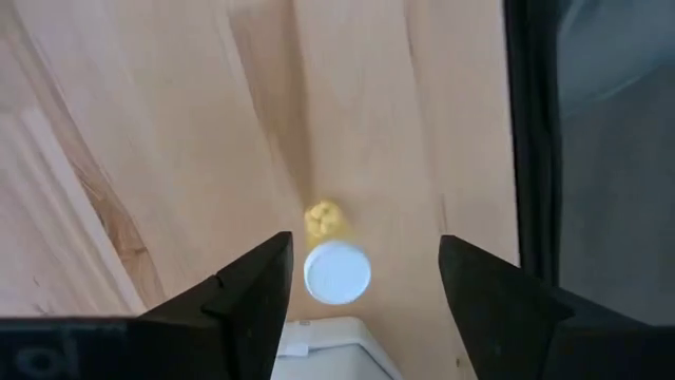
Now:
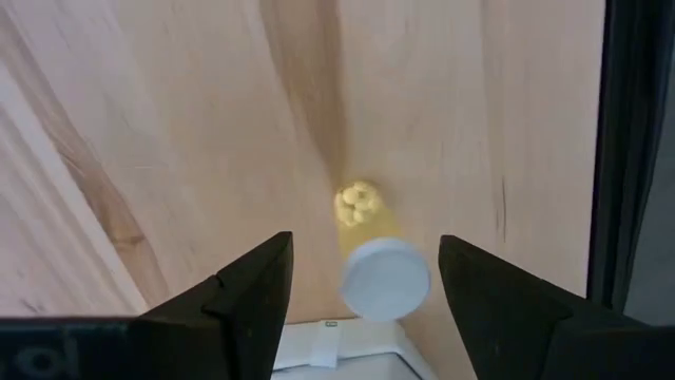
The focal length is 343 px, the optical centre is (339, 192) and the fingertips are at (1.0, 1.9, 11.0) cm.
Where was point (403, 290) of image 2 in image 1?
[350, 282]
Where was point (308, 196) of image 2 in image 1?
[283, 213]
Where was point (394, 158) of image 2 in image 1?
[353, 181]
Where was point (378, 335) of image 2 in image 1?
[343, 328]
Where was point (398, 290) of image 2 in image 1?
[346, 282]
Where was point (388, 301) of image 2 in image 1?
[338, 290]
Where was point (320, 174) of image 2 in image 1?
[292, 195]
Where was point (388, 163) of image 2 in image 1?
[349, 184]
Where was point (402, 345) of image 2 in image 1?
[364, 337]
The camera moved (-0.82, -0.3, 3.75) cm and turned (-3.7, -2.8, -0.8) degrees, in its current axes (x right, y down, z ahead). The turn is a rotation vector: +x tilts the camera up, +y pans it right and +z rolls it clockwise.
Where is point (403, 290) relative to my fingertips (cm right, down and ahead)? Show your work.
Match in image 1: (350, 282)
Lens distortion: small
With the camera's turn undone = (350, 282) rotated by (3.7, 2.8, 0.8) degrees = (365, 259)
Disparity in x = 365 − 403 = -38 px
Pixels from centre = 365 − 339 = 26 px
Depth = (focal length × move right − pixels from centre × move ahead) / disparity = (343 × (-0.82) − 26 × 3.75) / (-38) = (-281.26 − 97.5) / (-38) = -378.76 / (-38) = 10.0 cm
Right of the camera = (x − centre x) × depth / focal length = (403 − 339) × 10.0 / 343 = 1.9 cm
Down from the camera = (y − centre y) × depth / focal length = (290 − 192) × 10.0 / 343 = 2.9 cm
From the fingertips = (right, down, depth) − fingertips = (1.9, 2.9, 10.0) − (1.0, 1.9, 11.0) = (0.9, 1.0, -1.0) cm
Between the fingers? yes
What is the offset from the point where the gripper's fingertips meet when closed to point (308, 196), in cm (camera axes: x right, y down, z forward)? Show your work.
Match in image 1: (283, 213)
Lens distortion: small
With the camera's turn undone = (283, 213) rotated by (3.7, 2.8, 0.8) degrees = (300, 190)
Disparity in x = 300 − 308 = -8 px, too small to triangulate
Estimated depth ≈ 15.9 cm
Right of the camera = (x − centre x) × depth / focal length = (308 − 339) × 15.9 / 343 = -1.4 cm
Down from the camera = (y − centre y) × depth / focal length = (196 − 192) × 15.9 / 343 = 0.2 cm
From the fingertips = (right, down, depth) − fingertips = (-1.4, 0.2, 15.9) − (1.0, 1.9, 11.0) = (-2.4, -1.7, 4.9) cm
Between the fingers? no
